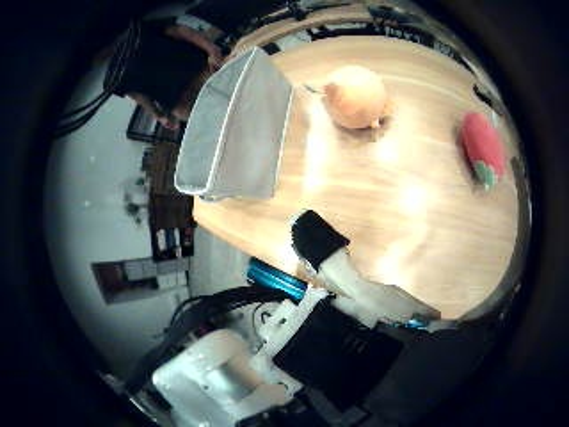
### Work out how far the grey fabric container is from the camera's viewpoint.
around 0.6 ft

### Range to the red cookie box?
red cookie box not visible

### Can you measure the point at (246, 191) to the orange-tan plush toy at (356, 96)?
around 0.8 ft

